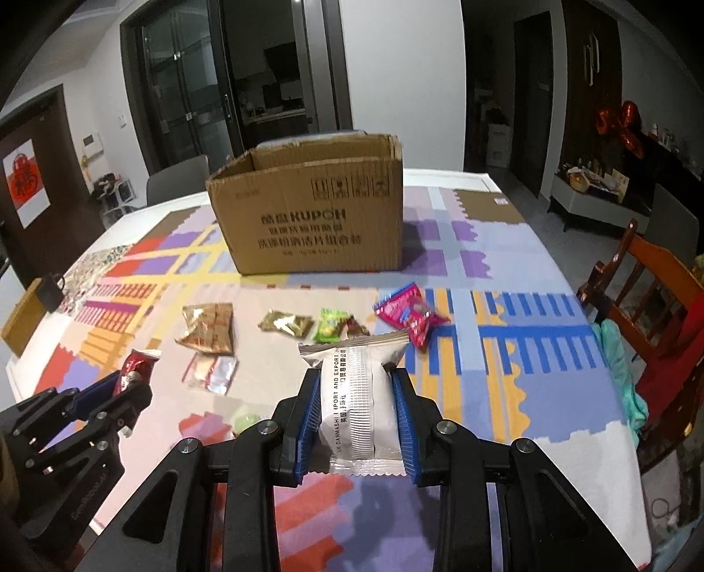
sensor-to-silver-white snack packet at (359, 398) distance: 0.093 m
lens-to-spot at pixel (276, 279) distance: 0.362 m
the spot at pixel (361, 205) z distance from camera: 0.279 m
the spot at pixel (557, 465) distance from viewpoint: 0.153 m
3D distance between the spot at pixel (362, 192) and the spot at pixel (361, 205): 0.016 m
more distant: the spot at pixel (218, 334) or the spot at pixel (574, 251): the spot at pixel (574, 251)
distance camera to the spot at pixel (575, 300): 0.281 m
